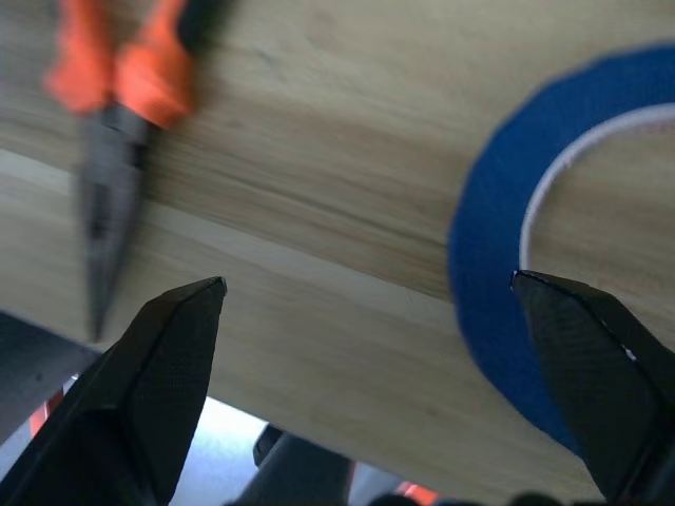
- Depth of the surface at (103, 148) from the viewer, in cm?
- About 13 centimeters.
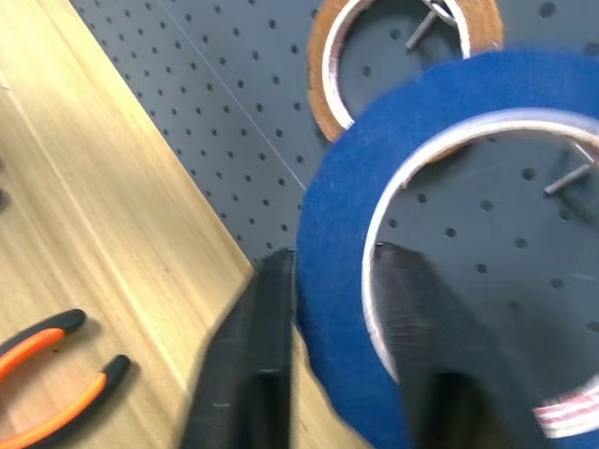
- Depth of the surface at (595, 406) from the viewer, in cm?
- About 9 centimeters.
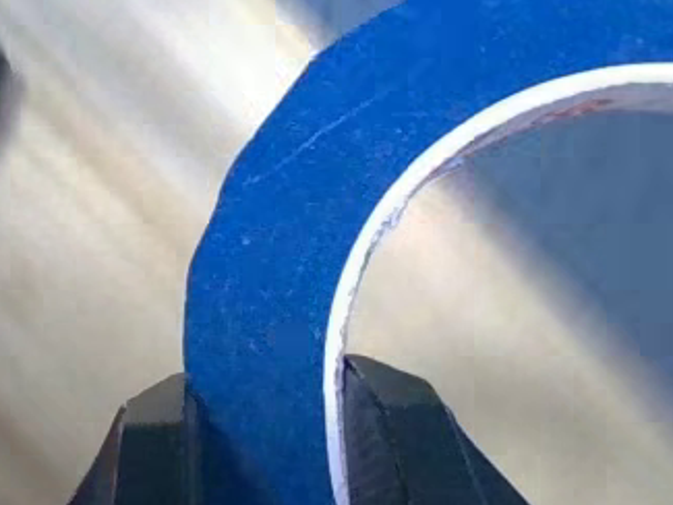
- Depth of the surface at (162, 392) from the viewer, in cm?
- About 9 centimeters.
